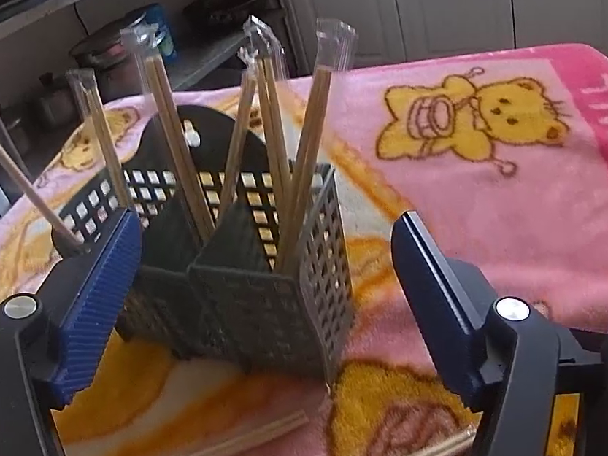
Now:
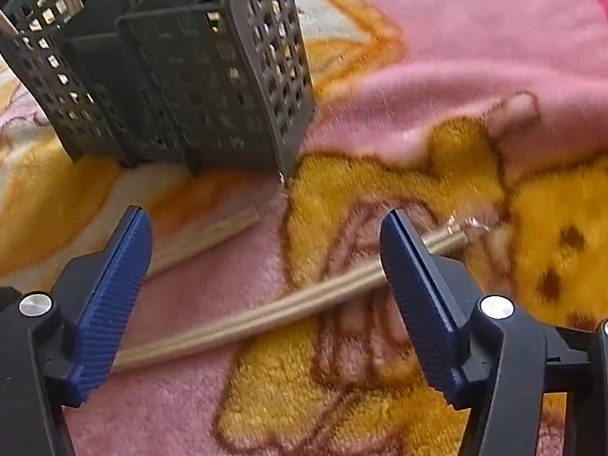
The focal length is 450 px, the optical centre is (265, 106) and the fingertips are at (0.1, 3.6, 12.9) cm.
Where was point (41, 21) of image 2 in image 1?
[96, 220]
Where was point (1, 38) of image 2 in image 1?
[60, 241]
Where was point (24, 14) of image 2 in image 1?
[79, 215]
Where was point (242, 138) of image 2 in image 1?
[294, 354]
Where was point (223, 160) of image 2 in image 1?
[274, 365]
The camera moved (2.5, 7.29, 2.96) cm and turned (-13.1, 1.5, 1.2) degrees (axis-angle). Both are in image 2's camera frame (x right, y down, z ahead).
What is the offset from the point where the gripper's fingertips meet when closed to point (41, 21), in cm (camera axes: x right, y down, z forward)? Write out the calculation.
Same point in image 1: (96, 220)
Lens distortion: too large to triangulate
Estimated depth ≈ 27.1 cm
Right of the camera ≈ -15.1 cm
Down from the camera ≈ -5.7 cm
Offset = (right, down, depth) - fingertips = (-15.1, -5.7, 27.1) - (0.1, 3.6, 12.9) = (-15.2, -9.3, 14.2) cm
Would closing now pinch that exact spot? no
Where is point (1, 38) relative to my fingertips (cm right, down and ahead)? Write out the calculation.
Same point in image 1: (60, 241)
Lens distortion: too large to triangulate
Estimated depth ≈ 24.7 cm
Right of the camera ≈ -16.7 cm
Down from the camera ≈ -4.3 cm
Offset = (right, down, depth) - fingertips = (-16.7, -4.3, 24.7) - (0.1, 3.6, 12.9) = (-16.8, -7.9, 11.8) cm
Would closing now pinch that exact spot? no
